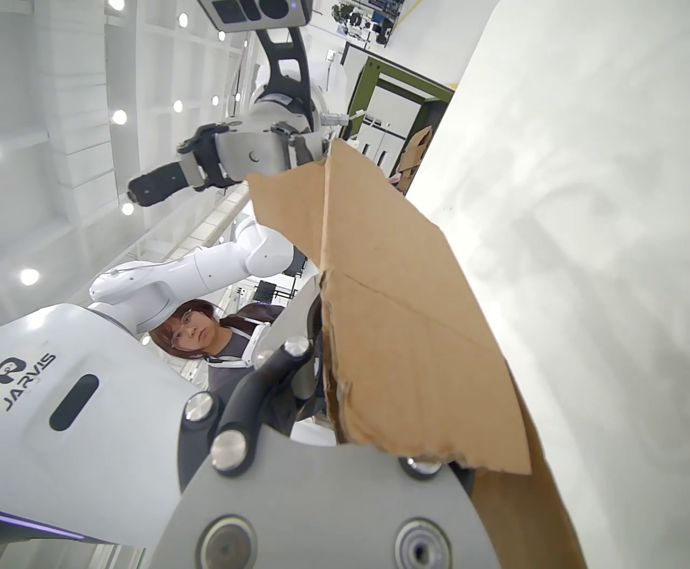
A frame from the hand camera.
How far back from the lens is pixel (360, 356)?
Roughly 7.2 cm.

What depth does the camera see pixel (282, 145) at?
Approximately 18.8 cm.

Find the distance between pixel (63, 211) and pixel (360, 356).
Just about 552.3 cm.

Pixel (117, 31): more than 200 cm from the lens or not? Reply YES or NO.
YES

